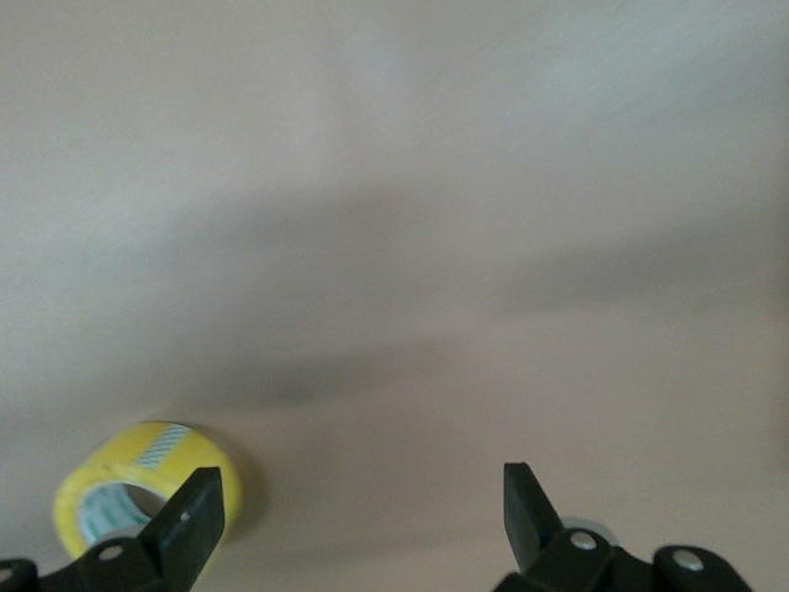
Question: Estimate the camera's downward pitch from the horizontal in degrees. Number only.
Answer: 74

